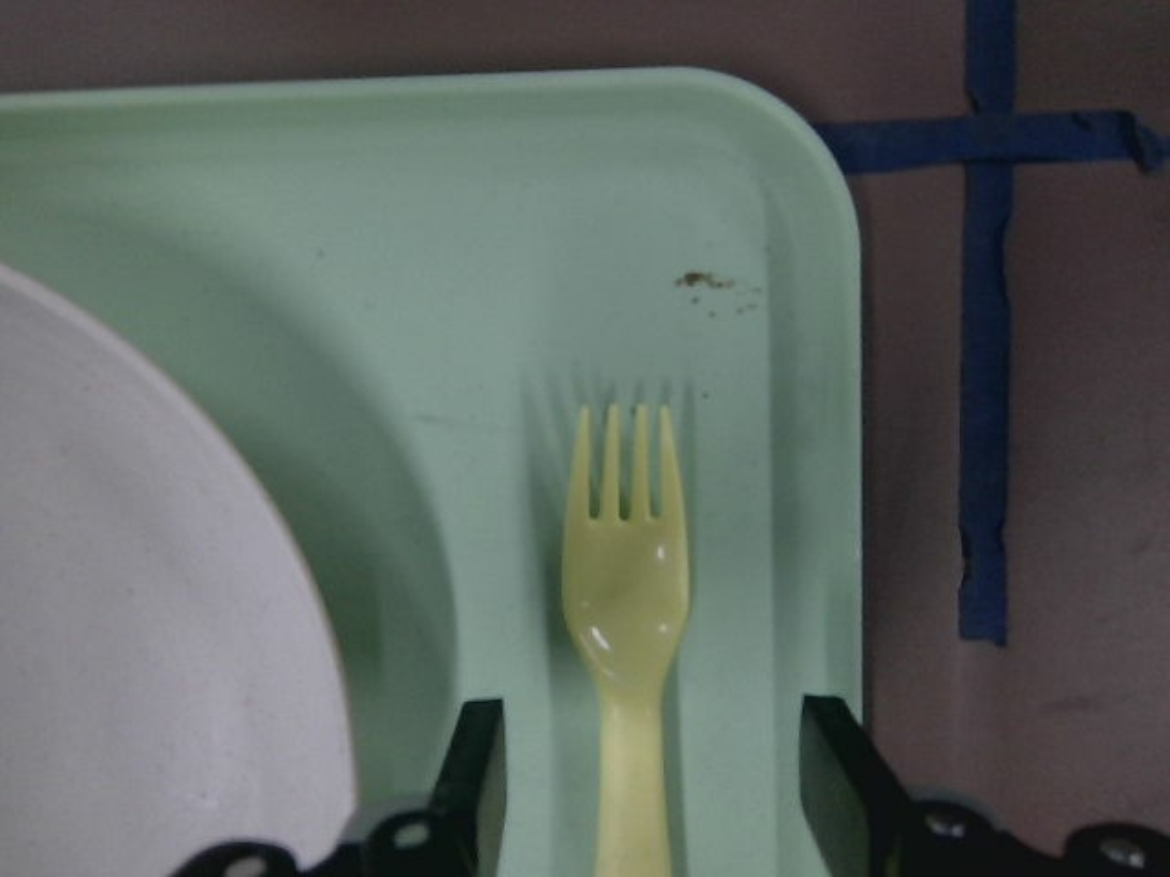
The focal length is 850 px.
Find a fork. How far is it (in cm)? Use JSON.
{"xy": [627, 603], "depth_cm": 17.0}
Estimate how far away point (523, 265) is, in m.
0.168
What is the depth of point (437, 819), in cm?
11.4
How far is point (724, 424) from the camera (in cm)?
17.2
